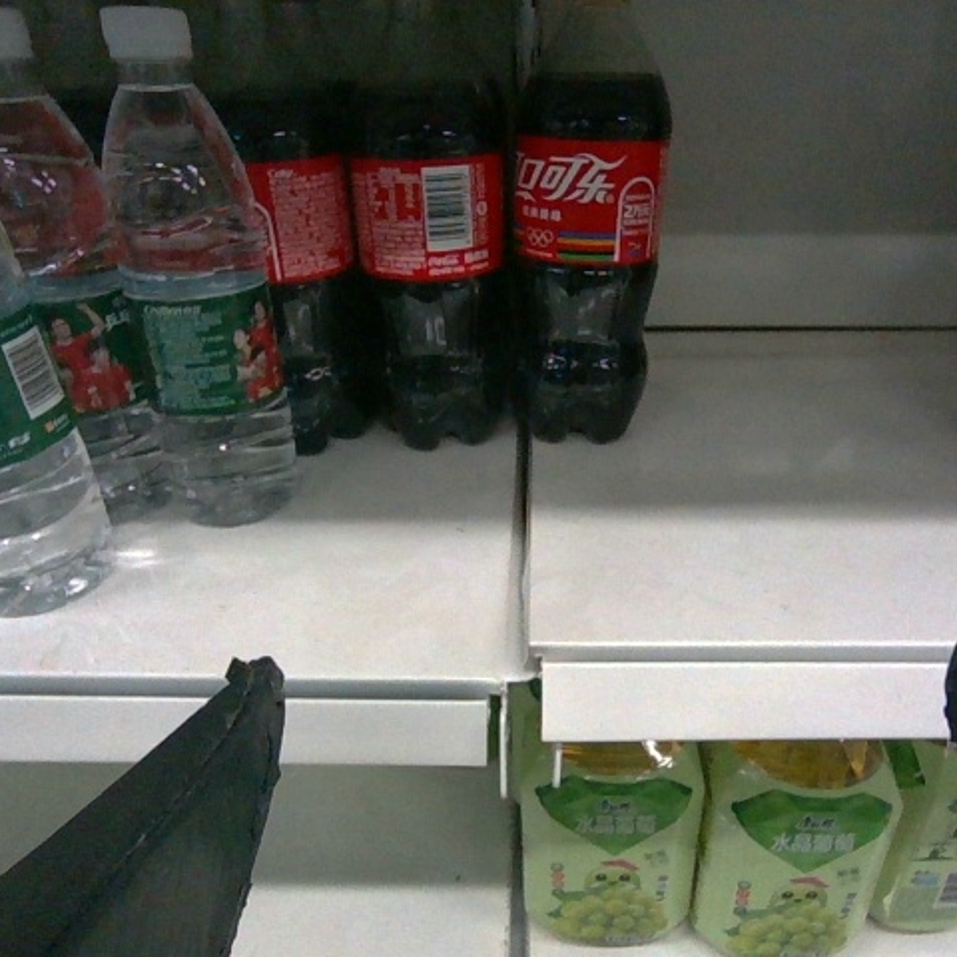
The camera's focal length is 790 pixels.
In the camera picture, the vertical way to aim at the bottle located at (x=593, y=110) is up.
The remaining forward travel before the fingers are even with the bottle located at (x=593, y=110) is 13.2 inches.
